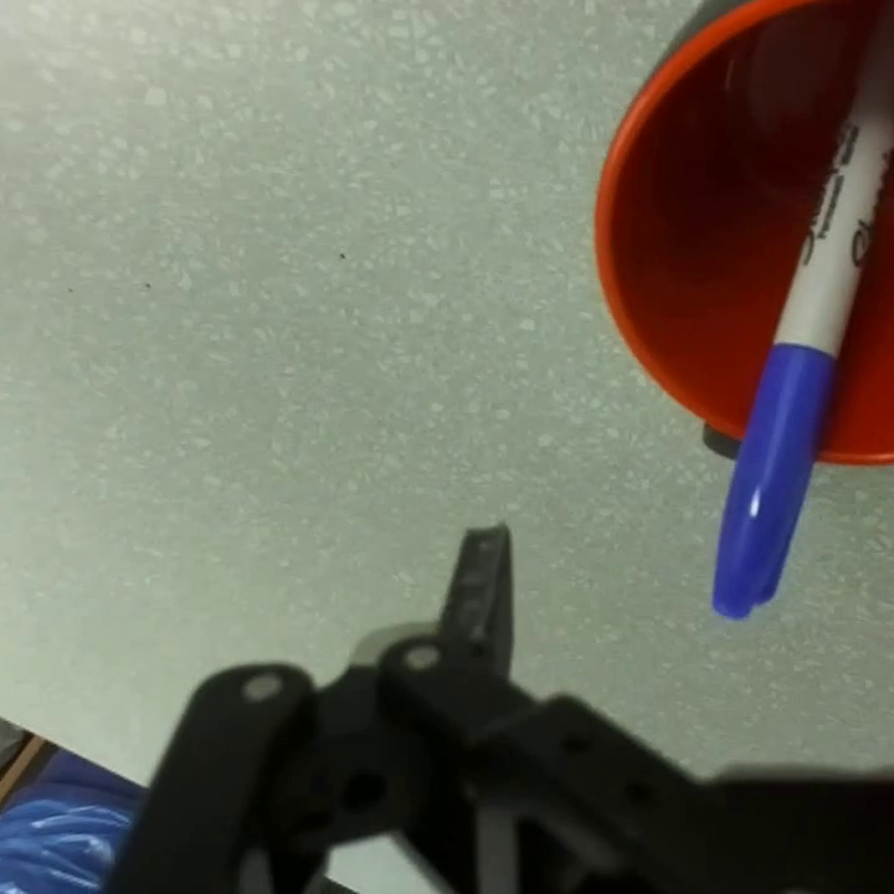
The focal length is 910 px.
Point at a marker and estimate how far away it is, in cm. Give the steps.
Location: (774, 463)
Opposite edges: (787, 298), (848, 315)
Apparent size = √((848 - 787)² + (315 - 298)²) = 63 px
Real size ≈ 1.1 cm
Depth = focal length × real size / apparent size = 910 × 1.1 / 63 = 15.9 cm
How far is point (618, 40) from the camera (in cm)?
21.9
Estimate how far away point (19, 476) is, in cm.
41.3
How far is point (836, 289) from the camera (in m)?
0.161
